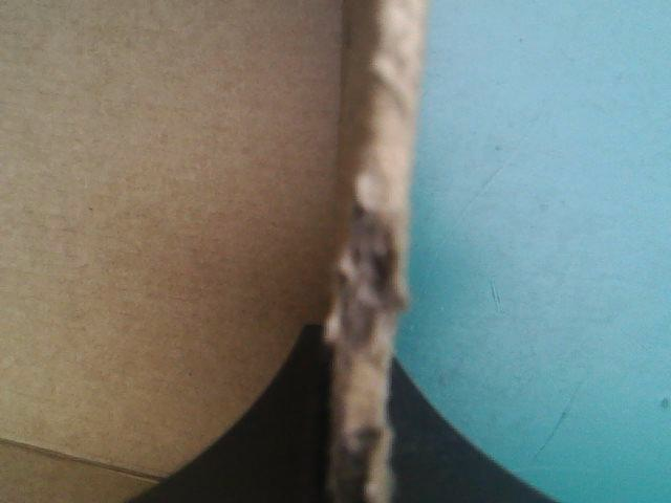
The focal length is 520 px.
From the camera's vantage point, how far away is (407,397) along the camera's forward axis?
0.287ft

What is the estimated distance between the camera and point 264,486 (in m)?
0.06

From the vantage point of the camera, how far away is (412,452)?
72 millimetres

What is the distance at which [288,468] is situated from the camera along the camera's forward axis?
66 mm

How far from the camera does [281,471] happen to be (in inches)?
2.59

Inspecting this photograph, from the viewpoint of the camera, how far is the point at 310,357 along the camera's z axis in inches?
3.97

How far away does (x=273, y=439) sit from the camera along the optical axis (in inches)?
2.92

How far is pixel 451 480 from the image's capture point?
2.53 inches

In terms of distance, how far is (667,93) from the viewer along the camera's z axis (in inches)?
6.95
